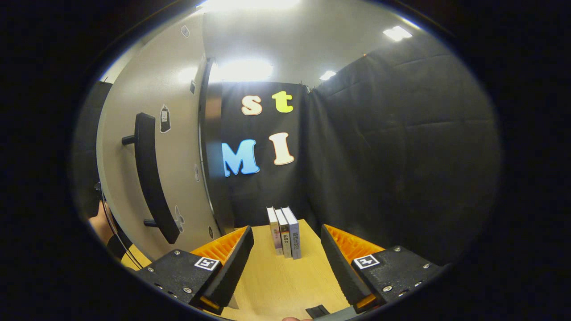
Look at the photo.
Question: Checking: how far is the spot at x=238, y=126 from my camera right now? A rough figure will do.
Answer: approx. 108 cm

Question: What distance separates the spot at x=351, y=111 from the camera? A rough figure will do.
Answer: approx. 79 cm

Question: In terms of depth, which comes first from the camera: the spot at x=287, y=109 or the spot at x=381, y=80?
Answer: the spot at x=381, y=80

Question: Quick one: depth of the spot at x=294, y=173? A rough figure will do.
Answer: approx. 109 cm

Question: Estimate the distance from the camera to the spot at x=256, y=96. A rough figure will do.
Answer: approx. 121 cm

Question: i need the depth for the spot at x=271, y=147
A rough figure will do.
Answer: approx. 110 cm

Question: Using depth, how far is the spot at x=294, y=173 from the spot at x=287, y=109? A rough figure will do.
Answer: approx. 68 cm

